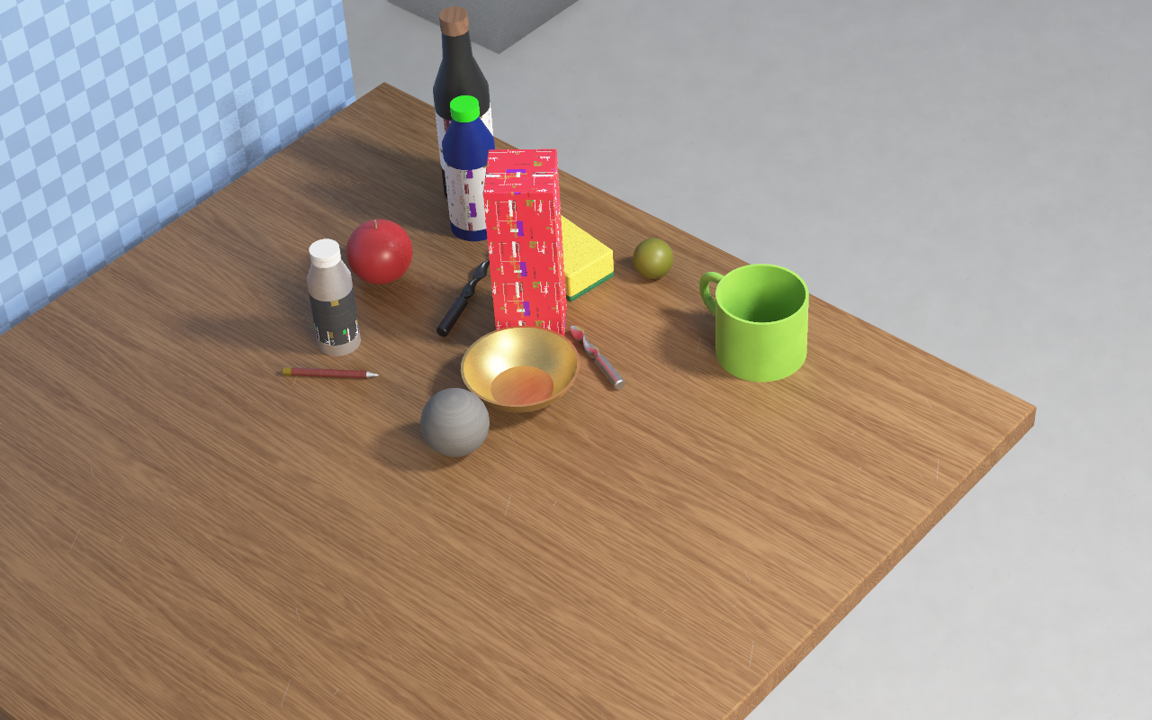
If I'm looking through this camera, how far away is the surface at (186, 599), in meters? Answer: 1.98
If I'm looking through this camera, how far away is the surface at (562, 390), in meters? Answer: 2.12
If I'm looking through this camera, how far away is the bottle near (466, 168), in meters? Answer: 2.28
